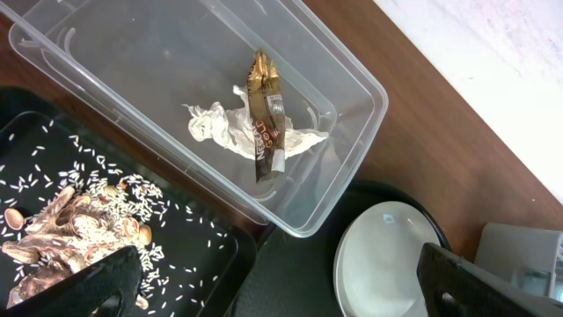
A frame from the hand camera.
> The tray at x=192, y=239: nearer than 5.6 in to the end effector's fingertips? True or false?
False.
